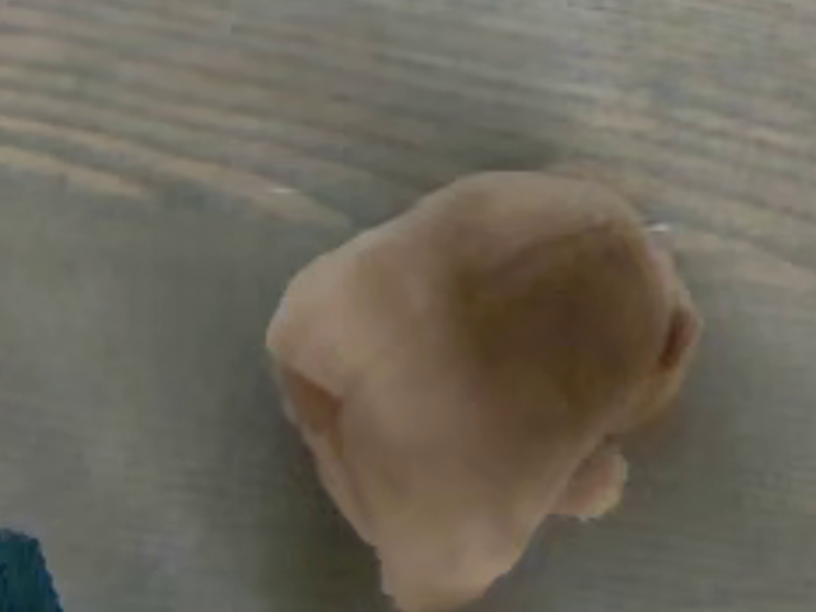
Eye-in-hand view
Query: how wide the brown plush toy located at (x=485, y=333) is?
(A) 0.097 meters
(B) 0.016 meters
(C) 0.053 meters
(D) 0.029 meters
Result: A
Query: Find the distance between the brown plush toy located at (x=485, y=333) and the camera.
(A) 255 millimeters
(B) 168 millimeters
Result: A
